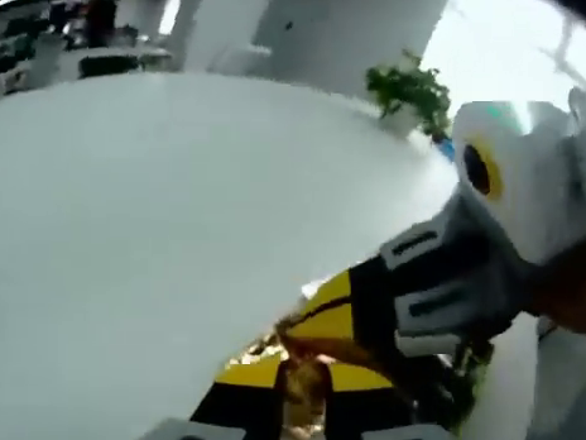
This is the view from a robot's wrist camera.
Question: i need the depth for the spot at pixel (451, 275)
(Unit: cm) Number only.
Answer: 12.0

Question: Quick one: depth of the white worktop located at (113, 229) (cm)? Number only.
Answer: 18.2

Question: Length of the straight line joining the spot at pixel (451, 275) and the white worktop located at (113, 229) (cm)? Number only.
Answer: 23.8

Question: What's the distance from my viewpoint to the potted plant located at (409, 90) (cm)? Number only.
Answer: 81.2

